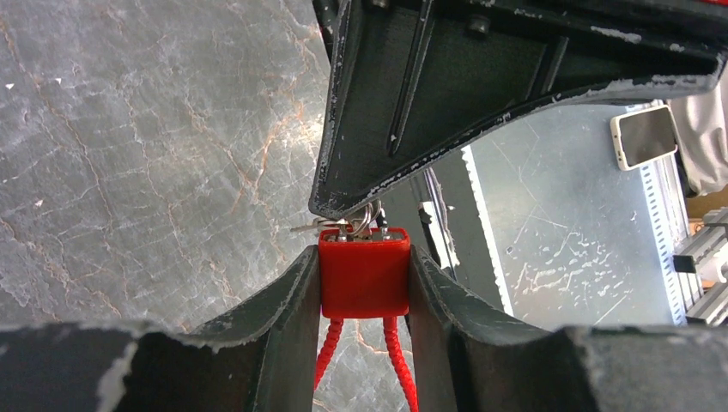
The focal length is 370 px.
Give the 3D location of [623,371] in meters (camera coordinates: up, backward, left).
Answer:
(-0.014, -0.031, -0.022)

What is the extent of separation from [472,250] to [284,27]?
277mm

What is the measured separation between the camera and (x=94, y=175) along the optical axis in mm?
239

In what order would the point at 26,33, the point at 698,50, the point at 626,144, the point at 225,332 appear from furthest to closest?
the point at 626,144
the point at 26,33
the point at 698,50
the point at 225,332

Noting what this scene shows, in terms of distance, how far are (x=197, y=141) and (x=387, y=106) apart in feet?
0.664

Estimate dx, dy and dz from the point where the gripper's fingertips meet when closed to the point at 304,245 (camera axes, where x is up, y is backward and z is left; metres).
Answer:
(-0.013, -0.155, 0.052)

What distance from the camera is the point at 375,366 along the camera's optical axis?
32.9 cm

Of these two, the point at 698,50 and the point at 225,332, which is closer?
the point at 225,332

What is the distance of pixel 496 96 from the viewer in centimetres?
11.1

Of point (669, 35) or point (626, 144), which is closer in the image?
point (669, 35)

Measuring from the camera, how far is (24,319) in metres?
0.219

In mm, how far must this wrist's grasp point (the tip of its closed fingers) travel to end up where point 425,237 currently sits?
223

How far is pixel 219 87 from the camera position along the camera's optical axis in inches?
11.05

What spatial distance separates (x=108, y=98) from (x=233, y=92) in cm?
8.1

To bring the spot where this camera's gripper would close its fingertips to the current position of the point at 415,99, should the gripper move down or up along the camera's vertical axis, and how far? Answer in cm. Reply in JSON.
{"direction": "up", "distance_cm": 5.2}

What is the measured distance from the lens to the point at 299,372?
8.9 centimetres

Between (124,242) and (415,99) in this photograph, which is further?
(124,242)

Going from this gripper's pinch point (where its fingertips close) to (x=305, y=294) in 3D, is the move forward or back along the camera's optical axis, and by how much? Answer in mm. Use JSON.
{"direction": "back", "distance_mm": 52}

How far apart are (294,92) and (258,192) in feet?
0.296

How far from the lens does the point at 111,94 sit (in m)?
0.247

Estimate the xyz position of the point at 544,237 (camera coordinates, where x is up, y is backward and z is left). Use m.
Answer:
(-0.036, -0.447, -0.211)

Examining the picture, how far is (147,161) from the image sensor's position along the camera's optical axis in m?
0.254

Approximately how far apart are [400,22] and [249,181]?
20.7 centimetres

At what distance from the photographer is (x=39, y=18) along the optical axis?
0.231m

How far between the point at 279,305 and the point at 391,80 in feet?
0.243

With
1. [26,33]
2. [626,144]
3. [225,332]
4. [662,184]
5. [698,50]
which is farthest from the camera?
[662,184]

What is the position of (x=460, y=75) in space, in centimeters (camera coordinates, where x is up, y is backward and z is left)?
(4.0, -11.1, -2.7)
